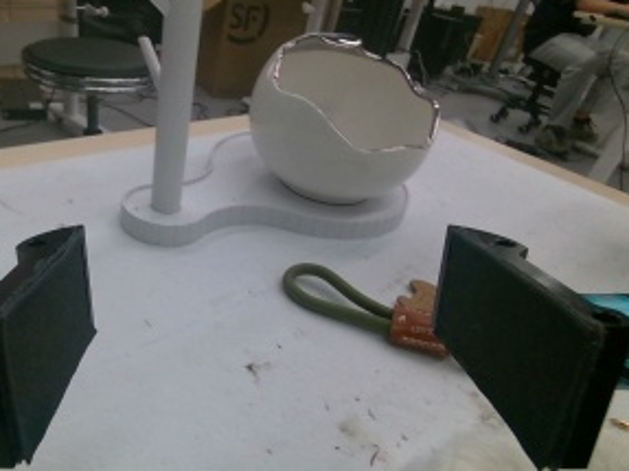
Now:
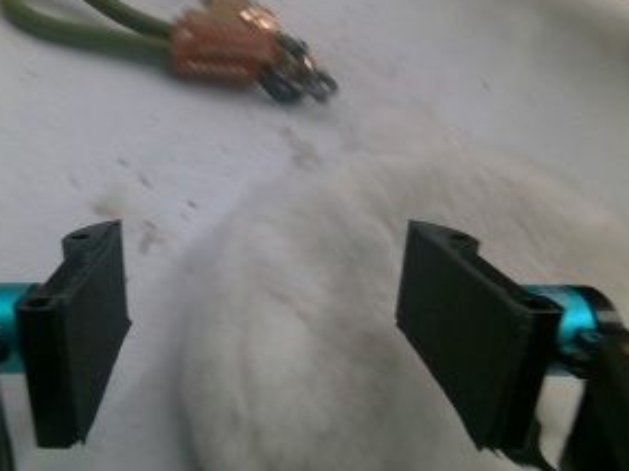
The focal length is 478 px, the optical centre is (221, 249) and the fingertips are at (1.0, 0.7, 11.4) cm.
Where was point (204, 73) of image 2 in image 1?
[413, 345]
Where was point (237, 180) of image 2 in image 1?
[436, 425]
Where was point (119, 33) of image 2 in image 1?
[356, 312]
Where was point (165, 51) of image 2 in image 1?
[387, 327]
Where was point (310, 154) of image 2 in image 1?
[493, 415]
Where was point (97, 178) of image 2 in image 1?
[341, 407]
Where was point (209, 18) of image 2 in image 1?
[415, 304]
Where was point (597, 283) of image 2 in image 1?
out of view
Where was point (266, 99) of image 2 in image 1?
[457, 368]
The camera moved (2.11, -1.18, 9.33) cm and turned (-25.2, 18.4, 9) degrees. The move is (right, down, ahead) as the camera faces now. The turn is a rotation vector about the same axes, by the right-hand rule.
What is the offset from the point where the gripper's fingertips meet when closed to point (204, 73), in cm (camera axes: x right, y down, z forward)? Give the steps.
Same point in image 1: (413, 345)
Lens distortion: small
Without the rotation = (413, 345) rotated by (25.2, -18.4, -9) degrees = (246, 113)
Shift in x = 246 - 204 = 42 px
Pixels from centre = 246 - 221 = 25 px
Depth = (focal length * move right - pixels from centre * move ahead) / shift = (478 * 2.11 - 25 * 9.33) / 42 = (1008.58 - 233.25) / 42 = 775.33 / 42 = 18.5 cm
Right of the camera = (x - centre x) * depth / focal length = (204 - 221) * 18.5 / 478 = -0.7 cm
Down from the camera = (y - centre y) * depth / focal length = (73 - 249) * 18.5 / 478 = -6.8 cm
From the fingertips = (right, down, depth) - fingertips = (-0.7, -6.8, 18.5) - (1.0, 0.7, 11.4) = (-1.7, -7.5, 7.1) cm
Between the fingers? no
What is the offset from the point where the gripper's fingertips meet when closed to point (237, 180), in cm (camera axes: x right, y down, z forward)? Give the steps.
Same point in image 1: (436, 425)
Lens distortion: small, but there's too little parallax to triangulate reliably
Depth: about 15.9 cm
Right of the camera = (x - centre x) * depth / focal length = (237 - 221) * 15.9 / 478 = 0.5 cm
Down from the camera = (y - centre y) * depth / focal length = (180 - 249) * 15.9 / 478 = -2.3 cm
From the fingertips = (right, down, depth) - fingertips = (0.5, -2.3, 15.9) - (1.0, 0.7, 11.4) = (-0.5, -3.0, 4.5) cm
Between the fingers? no
